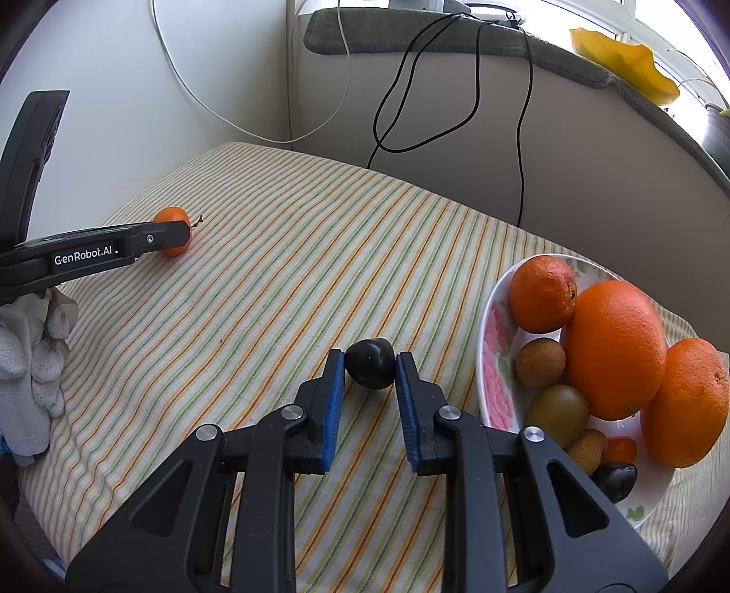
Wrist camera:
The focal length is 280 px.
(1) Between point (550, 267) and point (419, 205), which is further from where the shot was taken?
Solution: point (419, 205)
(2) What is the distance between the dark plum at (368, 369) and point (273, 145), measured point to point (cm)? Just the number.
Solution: 45.4
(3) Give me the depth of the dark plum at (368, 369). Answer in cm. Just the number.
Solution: 11.4
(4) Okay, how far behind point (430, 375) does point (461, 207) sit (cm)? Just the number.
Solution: 9.9
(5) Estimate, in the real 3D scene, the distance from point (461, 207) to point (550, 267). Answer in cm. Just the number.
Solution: 13.9
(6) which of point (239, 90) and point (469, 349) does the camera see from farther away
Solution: point (239, 90)
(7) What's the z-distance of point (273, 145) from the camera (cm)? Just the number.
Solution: 42.9
